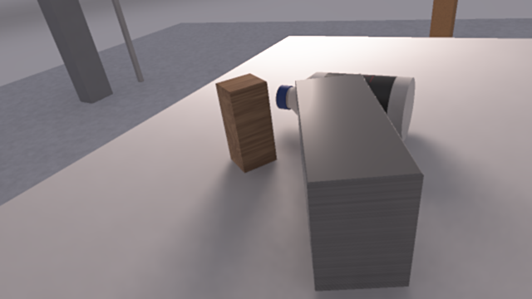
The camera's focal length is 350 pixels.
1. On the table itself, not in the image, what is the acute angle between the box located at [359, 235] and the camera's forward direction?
6 degrees
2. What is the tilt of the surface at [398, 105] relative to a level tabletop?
60 degrees
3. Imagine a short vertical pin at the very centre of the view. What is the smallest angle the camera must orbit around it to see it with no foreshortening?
31 degrees
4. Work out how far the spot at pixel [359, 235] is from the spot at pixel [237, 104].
171mm
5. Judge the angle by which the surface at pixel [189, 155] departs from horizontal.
0 degrees
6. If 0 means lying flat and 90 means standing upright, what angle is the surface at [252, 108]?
90 degrees
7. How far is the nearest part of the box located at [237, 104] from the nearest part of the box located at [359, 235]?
27mm
